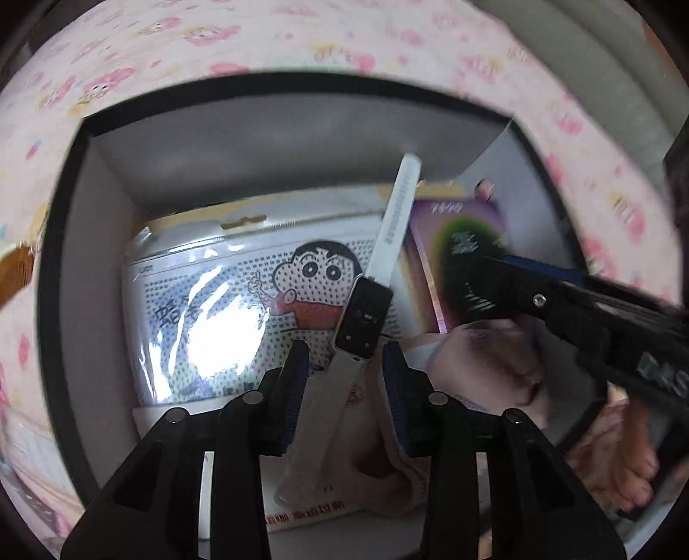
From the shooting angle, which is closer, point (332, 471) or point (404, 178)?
point (332, 471)

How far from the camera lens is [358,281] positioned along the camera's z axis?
13.8 centimetres

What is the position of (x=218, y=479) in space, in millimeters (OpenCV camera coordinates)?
(-30, 47, 45)

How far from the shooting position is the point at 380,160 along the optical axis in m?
0.182

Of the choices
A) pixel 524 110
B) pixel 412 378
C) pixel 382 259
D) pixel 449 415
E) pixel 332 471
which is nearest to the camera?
pixel 449 415

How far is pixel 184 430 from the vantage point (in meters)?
0.061

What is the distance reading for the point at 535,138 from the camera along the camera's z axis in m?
0.293

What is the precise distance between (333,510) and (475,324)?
14.2 centimetres

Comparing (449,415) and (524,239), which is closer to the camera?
(449,415)

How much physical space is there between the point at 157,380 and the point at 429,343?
156 millimetres

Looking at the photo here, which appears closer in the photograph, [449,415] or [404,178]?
[449,415]

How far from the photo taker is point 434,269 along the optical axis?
16.3 cm

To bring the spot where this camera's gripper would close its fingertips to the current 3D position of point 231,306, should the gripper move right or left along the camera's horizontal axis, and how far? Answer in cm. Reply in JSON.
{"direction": "left", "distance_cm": 5.8}

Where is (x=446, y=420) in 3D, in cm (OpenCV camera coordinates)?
(3.0, 4.1, 6.7)

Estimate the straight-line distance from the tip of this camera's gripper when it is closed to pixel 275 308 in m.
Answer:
0.041

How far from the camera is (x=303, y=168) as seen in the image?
17.3cm

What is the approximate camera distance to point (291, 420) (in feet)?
0.254

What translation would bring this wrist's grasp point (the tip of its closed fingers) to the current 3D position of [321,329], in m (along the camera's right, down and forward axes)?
(-0.011, -0.010, 0.007)

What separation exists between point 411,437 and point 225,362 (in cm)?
9.9

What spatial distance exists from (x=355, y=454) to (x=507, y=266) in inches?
4.72

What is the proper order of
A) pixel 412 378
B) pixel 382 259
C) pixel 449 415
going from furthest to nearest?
pixel 382 259, pixel 412 378, pixel 449 415

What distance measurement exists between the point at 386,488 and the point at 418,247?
147 mm

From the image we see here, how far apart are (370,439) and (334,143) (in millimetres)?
178

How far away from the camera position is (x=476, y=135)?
167mm

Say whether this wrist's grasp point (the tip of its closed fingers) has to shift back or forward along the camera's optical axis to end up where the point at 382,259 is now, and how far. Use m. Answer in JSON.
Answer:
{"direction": "forward", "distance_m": 0.025}

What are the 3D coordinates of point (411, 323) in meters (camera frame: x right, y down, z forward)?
(0.040, 0.024, 0.151)

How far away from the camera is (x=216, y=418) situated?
0.242 ft
